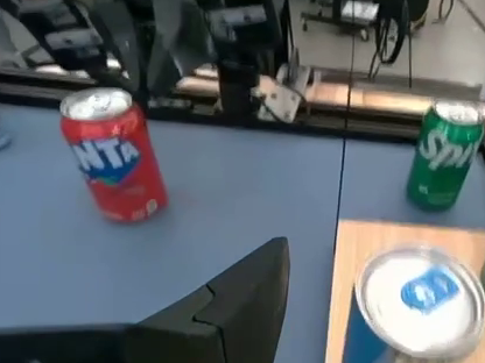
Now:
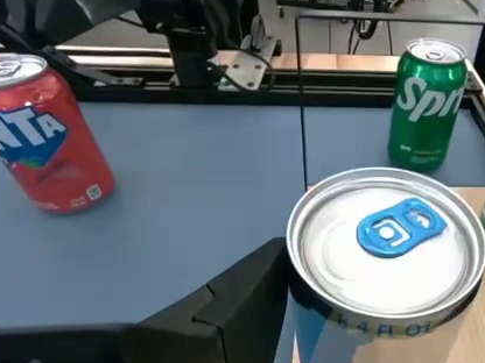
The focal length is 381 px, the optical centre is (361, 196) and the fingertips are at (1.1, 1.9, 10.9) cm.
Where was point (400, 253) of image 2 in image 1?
[427, 307]
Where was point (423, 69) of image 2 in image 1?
[445, 126]
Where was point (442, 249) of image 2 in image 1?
[455, 306]
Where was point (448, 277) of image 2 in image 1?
[458, 327]
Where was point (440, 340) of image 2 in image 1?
out of view
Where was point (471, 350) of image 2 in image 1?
out of view
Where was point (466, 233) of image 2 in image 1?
[473, 296]
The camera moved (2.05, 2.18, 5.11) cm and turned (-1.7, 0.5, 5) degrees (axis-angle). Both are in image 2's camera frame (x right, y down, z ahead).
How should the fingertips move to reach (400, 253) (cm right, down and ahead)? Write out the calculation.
Match in image 1: (427, 307)
Lens distortion: small
Corrected for the turn = (427, 307) rotated by (1.7, -0.5, -5) degrees = (432, 289)
Parallax in y = 289 − 253 = 36 px
Pixels from centre = 289 − 196 = 93 px
Depth = (focal length × move down − pixels from centre × move ahead) ÷ parallax = (381 × 2.18 − 93 × 5.11) ÷ 36 = (830.58 − 475.23) ÷ 36 = 355.35 ÷ 36 = 9.9 cm
Right of the camera = (x − centre x) × depth ÷ focal length = (400 − 361) × 9.9 ÷ 381 = 1.0 cm
Down from the camera = (y − centre y) × depth ÷ focal length = (253 − 196) × 9.9 ÷ 381 = 1.5 cm
Offset = (right, down, depth) − fingertips = (1.0, 1.5, 9.9) − (1.1, 1.9, 10.9) = (-0.1, -0.4, -1.0) cm
Between the fingers? yes
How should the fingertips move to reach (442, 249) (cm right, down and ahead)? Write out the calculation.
Match in image 1: (455, 306)
Lens distortion: small
Corrected for the turn = (455, 306) rotated by (1.7, -0.5, -5) degrees = (459, 285)
Parallax in y = 285 − 249 = 36 px
Pixels from centre = 285 − 196 = 89 px
Depth = (focal length × move down − pixels from centre × move ahead) ÷ parallax = (381 × 2.18 − 89 × 5.11) ÷ 36 = (830.58 − 454.79) ÷ 36 = 375.79 ÷ 36 = 10.4 cm
Right of the camera = (x − centre x) × depth ÷ focal length = (442 − 361) × 10.4 ÷ 381 = 2.2 cm
Down from the camera = (y − centre y) × depth ÷ focal length = (249 − 196) × 10.4 ÷ 381 = 1.4 cm
Offset = (right, down, depth) − fingertips = (2.2, 1.4, 10.4) − (1.1, 1.9, 10.9) = (1.1, -0.5, -0.5) cm
Between the fingers? yes
